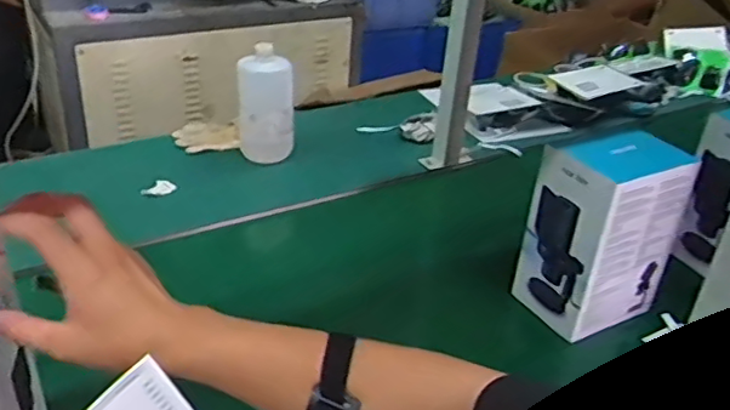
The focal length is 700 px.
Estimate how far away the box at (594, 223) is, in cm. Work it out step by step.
Edge pixels: (639, 131), (569, 342)
True size ≈ 28.4 cm
Size in the image = √((639 - 569)² + (342 - 131)²) = 222 px
Distance from the camera = focal length × true size / size in the image = 700 × 28.4 / 222 = 89.5 cm
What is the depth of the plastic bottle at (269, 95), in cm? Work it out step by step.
Edge pixels: (264, 41), (266, 163)
True size ≈ 21.5 cm
Size in the image = √((266 - 264)² + (163 - 41)²) = 122 px
Distance from the camera = focal length × true size / size in the image = 700 × 21.5 / 122 = 123.4 cm
